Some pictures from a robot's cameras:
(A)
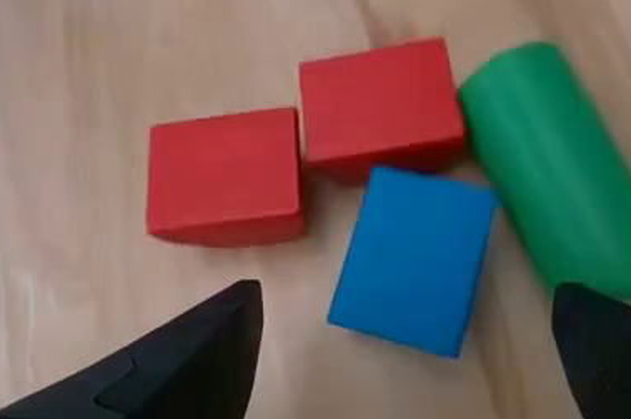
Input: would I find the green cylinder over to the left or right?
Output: right
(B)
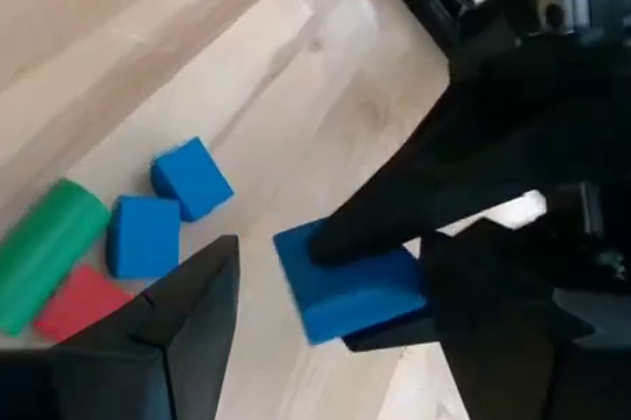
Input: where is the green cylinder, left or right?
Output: left
